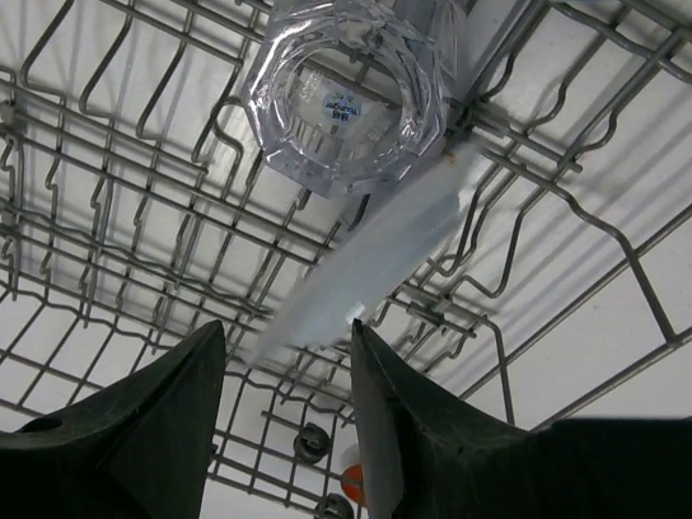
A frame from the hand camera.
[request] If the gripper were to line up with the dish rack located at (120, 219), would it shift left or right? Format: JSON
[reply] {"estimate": "left"}
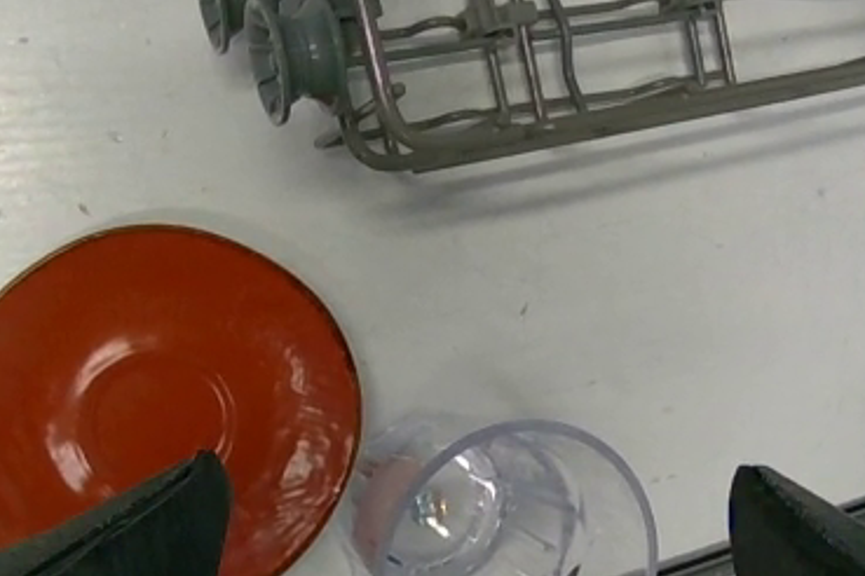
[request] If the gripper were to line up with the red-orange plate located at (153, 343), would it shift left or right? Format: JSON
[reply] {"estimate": "left"}
